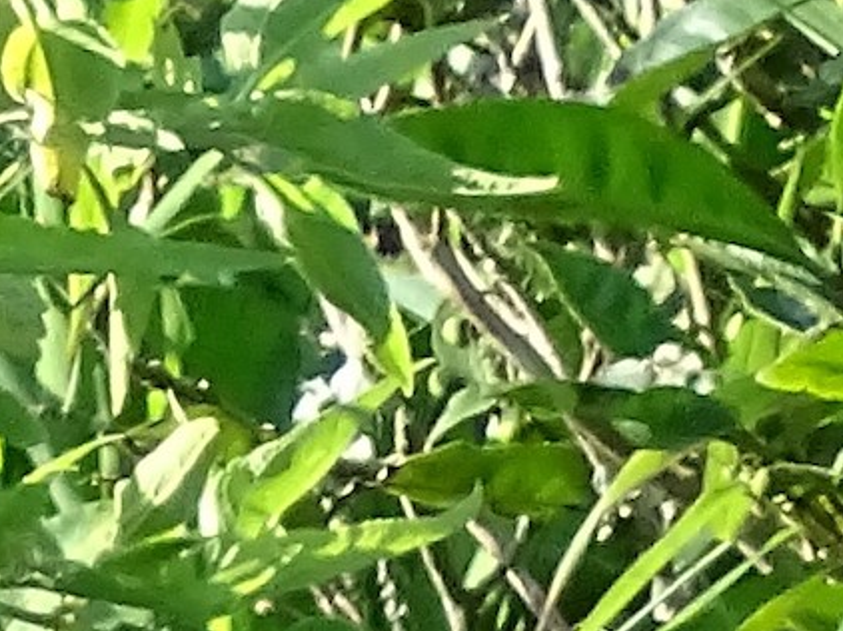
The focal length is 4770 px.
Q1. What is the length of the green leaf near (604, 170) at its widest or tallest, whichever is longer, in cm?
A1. Maybe 6.4 centimeters.

